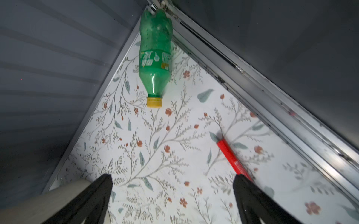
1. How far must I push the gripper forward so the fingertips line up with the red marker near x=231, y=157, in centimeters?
9 cm
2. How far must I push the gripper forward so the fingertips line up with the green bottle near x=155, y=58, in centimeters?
17 cm
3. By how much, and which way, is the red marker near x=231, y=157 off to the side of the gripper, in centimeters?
Right 10 cm
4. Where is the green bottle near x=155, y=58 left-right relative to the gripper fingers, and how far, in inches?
Left 1 in
